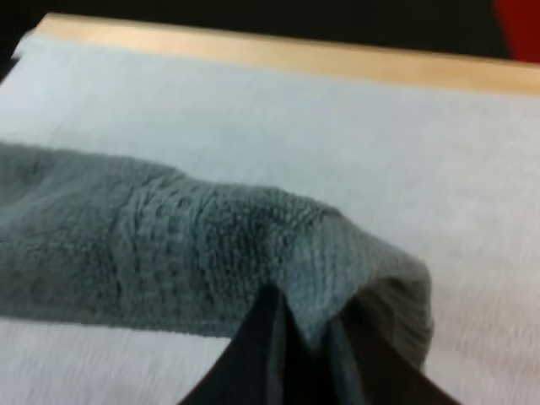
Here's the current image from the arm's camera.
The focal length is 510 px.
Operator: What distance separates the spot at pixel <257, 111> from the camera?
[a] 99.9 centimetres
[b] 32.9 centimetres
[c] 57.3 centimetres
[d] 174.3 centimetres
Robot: [c] 57.3 centimetres
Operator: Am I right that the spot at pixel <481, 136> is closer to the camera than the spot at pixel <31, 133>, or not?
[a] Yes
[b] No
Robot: [a] Yes
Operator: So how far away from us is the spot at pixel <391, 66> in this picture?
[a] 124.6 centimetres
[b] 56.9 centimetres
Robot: [b] 56.9 centimetres
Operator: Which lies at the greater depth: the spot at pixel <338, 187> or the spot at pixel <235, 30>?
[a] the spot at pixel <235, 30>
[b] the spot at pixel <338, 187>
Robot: [a] the spot at pixel <235, 30>
